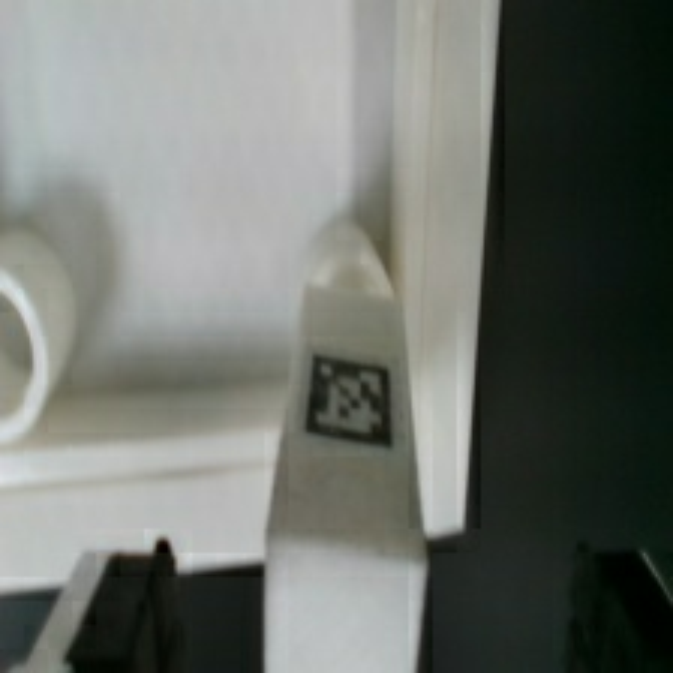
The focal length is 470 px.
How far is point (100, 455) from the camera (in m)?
0.157
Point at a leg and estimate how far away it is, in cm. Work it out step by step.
Pixel: (347, 452)
Opposite edges: (280, 447), (413, 447)
Span in the image = 413 - 280 = 133 px
Physical span ≈ 2.9 cm
Depth = focal length · physical span / span in the image = 470 · 2.9 / 133 = 10.2 cm
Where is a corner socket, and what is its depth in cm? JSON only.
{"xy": [25, 316], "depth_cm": 14.6}
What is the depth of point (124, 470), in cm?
15.9
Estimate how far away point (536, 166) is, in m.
0.190
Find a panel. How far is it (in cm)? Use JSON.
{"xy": [211, 181], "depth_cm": 17.0}
